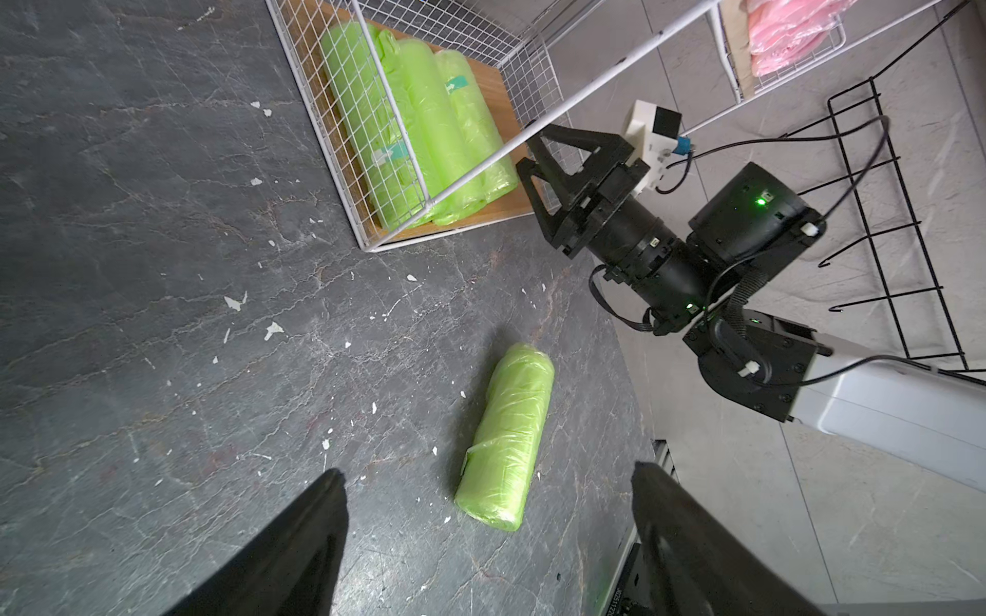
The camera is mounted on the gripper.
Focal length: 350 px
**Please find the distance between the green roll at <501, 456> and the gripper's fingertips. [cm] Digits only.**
18.1

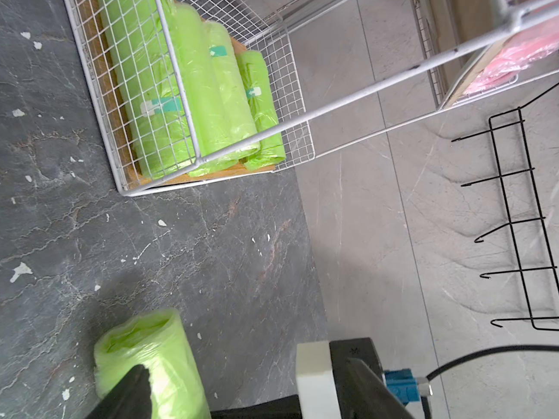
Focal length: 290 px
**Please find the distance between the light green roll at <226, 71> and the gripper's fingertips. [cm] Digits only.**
27.8

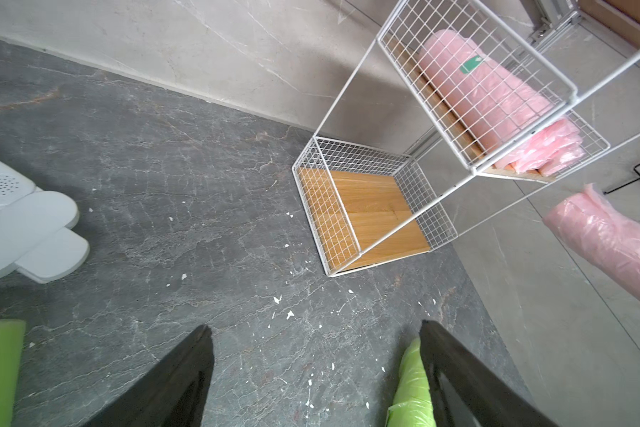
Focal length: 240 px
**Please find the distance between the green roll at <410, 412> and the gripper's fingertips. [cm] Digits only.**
27.8

